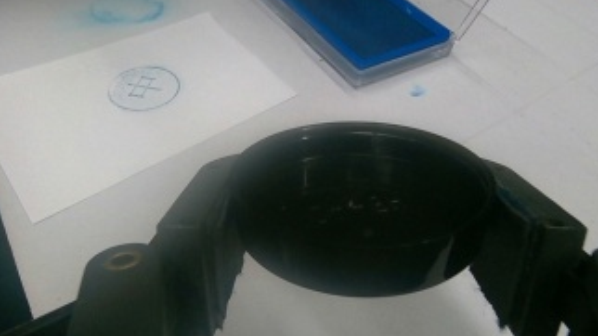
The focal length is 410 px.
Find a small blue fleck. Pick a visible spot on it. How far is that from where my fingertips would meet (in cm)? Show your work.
Where the fingertips would meet: pixel (350, 198), depth ≈ 11.2 cm
Small blue fleck: pixel (121, 6), depth ≈ 28.2 cm
Forward = object depth - fingertip depth = 28.2 - 11.2 = 17.0 cm
Right of the fingertips ≈ -14.7 cm
Down from the fingertips ≈ -12.5 cm
Total distance = √(forward² + right² + down²) = √(17.0² + (-14.7)² + (-12.5)²) = 25.7 cm
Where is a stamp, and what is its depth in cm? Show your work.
Position in the image: (145, 86)
Edges: (110, 89), (179, 89)
Size in pixels = 179 - 110 = 69 px
Physical size ≈ 3.8 cm
Distance from the camera = focal length · physical size / size in pixels = 410 · 3.8 / 69 = 22.6 cm
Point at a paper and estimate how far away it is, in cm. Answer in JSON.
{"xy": [88, 116], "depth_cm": 21.5}
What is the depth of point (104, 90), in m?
0.228
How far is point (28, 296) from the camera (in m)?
0.153
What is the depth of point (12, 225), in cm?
17.1
